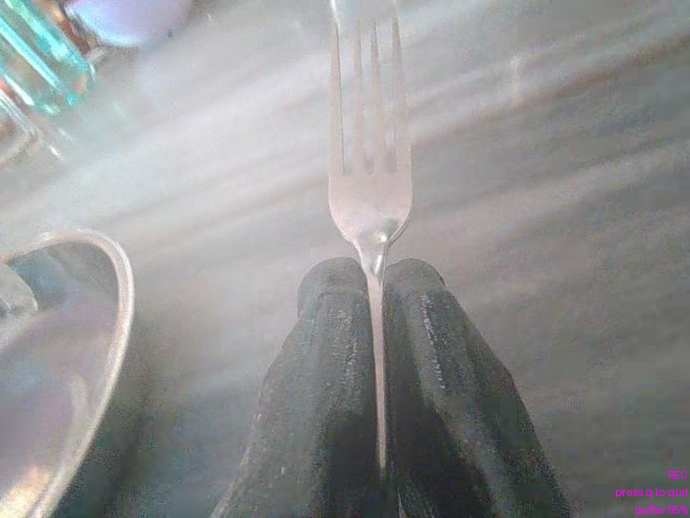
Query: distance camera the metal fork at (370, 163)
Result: 12.6cm
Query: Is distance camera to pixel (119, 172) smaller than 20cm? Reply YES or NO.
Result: NO
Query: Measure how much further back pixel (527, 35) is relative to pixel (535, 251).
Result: 5.8cm
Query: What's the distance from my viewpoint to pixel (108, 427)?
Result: 11.1cm
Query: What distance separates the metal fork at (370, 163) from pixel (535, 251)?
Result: 5.1cm
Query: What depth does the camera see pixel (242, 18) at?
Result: 37.6cm
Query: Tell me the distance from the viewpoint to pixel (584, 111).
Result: 12.7cm
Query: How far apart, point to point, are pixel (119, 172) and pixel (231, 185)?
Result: 12.0cm
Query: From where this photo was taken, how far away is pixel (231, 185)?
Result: 19.4cm
